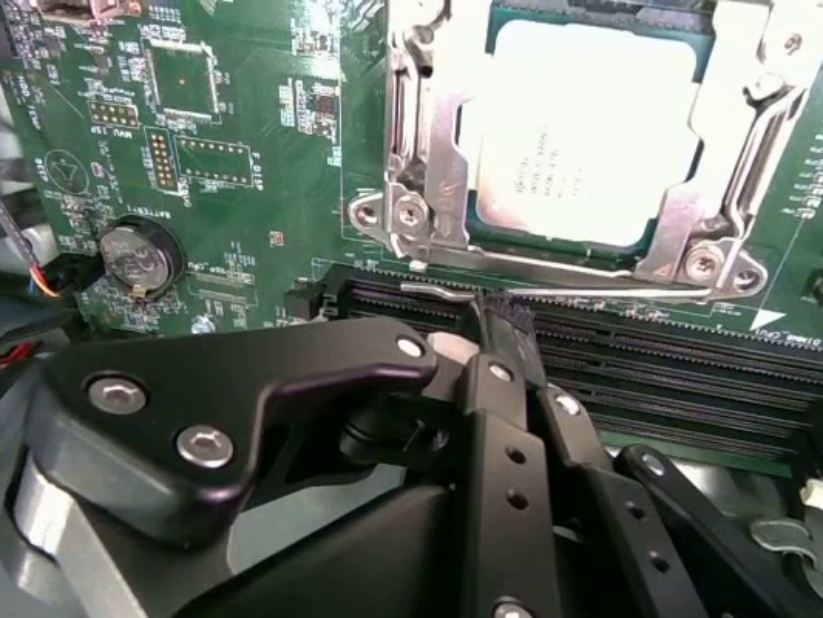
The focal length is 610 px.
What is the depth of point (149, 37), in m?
0.138
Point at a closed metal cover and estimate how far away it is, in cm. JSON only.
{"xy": [720, 147], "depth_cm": 12.5}
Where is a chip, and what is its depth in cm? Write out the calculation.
Location: (589, 130)
Opposite edges: (482, 121), (695, 147)
Apparent size = √((695 - 482)² + (147 - 121)²) = 215 px
Physical size ≈ 4.4 cm
Depth = focal length · physical size / apparent size = 610 · 4.4 / 215 = 12.5 cm
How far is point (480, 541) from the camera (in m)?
0.075
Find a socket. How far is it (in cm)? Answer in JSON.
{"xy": [420, 232], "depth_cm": 15.0}
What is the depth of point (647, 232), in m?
0.139
